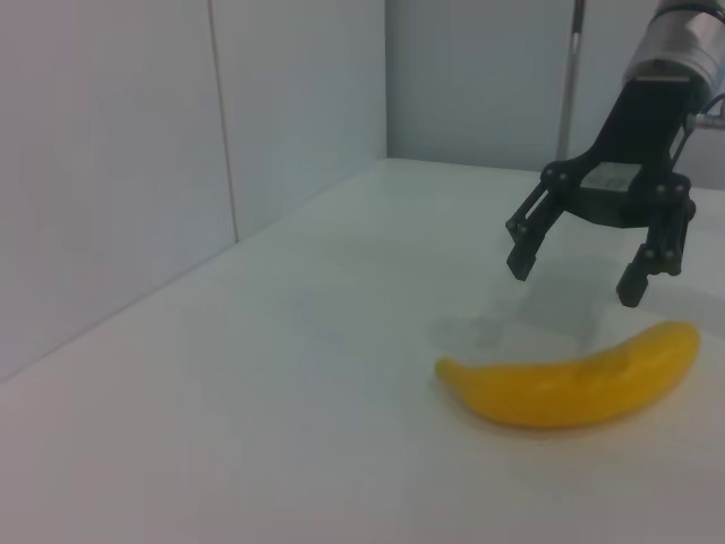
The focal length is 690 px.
Question: How much distance separates the camera from the fruit at (579,381)?
Answer: 40.6cm, roughly.

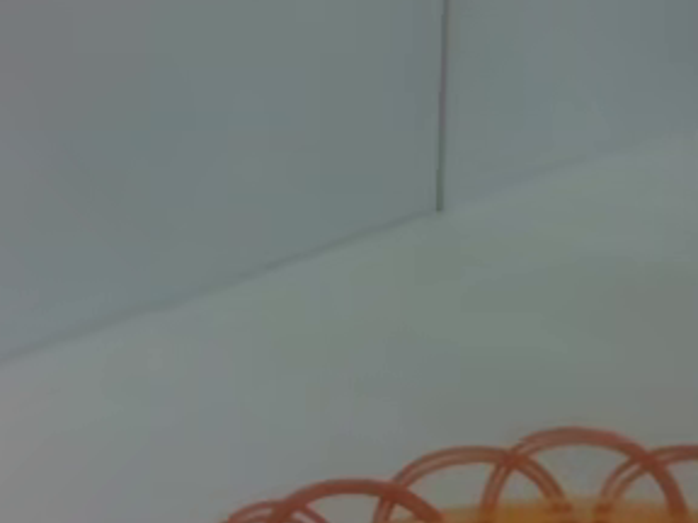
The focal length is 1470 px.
Question: How much distance separates the camera from point (90,83)?
Answer: 54.5cm, roughly.

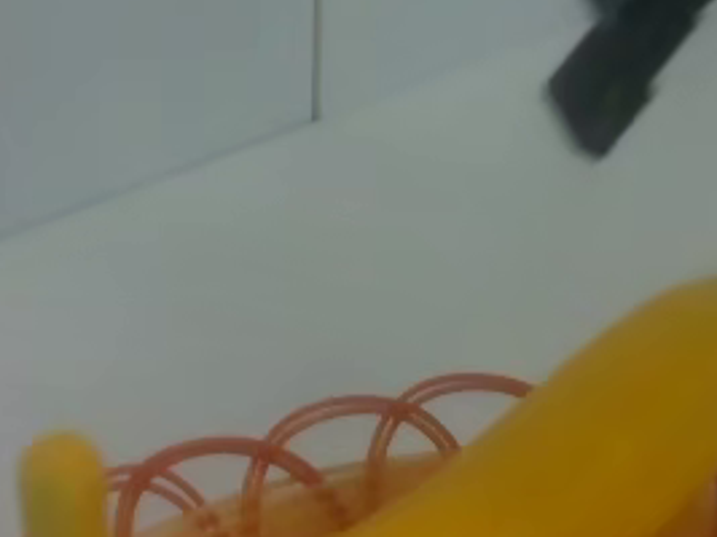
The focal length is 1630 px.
Question: How much distance separates the camera from point (170,79)?
Answer: 63.9cm, roughly.

